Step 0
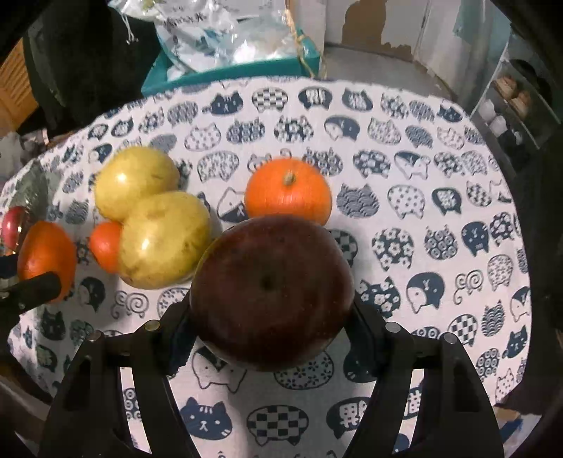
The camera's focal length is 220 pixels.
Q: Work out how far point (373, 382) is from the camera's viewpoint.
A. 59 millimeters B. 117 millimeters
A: B.
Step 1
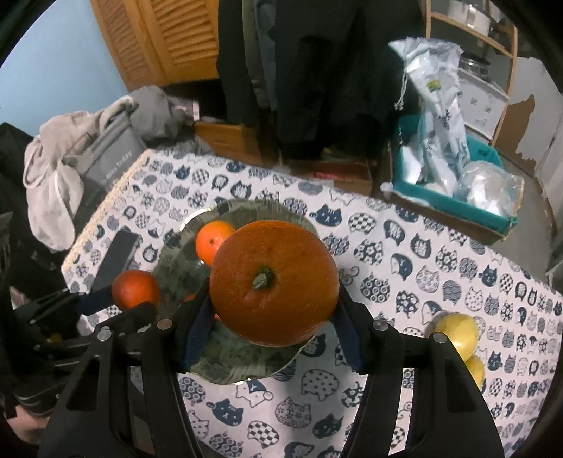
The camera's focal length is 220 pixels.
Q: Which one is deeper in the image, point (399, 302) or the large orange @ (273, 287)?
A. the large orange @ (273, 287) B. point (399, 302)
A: B.
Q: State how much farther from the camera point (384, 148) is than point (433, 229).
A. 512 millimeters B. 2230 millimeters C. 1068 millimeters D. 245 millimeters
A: D.
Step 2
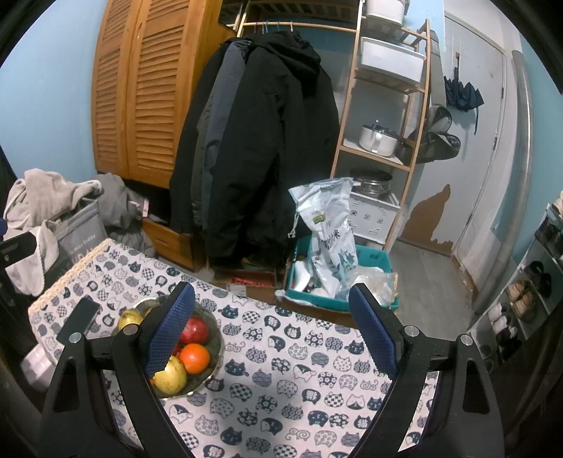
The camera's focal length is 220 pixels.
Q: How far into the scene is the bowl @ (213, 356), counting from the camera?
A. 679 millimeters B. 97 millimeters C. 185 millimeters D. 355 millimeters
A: D.
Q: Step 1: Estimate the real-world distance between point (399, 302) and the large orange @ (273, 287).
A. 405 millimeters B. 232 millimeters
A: B.
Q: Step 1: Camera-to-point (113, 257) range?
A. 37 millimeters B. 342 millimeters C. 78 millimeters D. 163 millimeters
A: B.
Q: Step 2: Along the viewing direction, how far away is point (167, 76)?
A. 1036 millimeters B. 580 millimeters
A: B.
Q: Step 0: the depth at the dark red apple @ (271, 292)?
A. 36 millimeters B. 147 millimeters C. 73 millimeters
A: C.
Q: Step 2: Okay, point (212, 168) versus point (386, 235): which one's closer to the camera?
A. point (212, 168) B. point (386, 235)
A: A.
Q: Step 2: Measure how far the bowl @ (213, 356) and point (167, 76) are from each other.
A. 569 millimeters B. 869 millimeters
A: B.
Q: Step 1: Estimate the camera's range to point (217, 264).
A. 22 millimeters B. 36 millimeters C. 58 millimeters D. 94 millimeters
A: D.
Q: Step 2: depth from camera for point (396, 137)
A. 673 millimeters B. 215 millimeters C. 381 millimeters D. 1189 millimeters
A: A.
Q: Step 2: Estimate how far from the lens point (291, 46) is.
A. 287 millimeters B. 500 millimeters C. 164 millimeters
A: B.
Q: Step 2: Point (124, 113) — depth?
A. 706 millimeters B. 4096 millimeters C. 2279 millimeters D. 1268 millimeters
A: A.
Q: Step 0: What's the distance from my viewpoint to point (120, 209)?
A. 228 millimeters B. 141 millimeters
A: B.
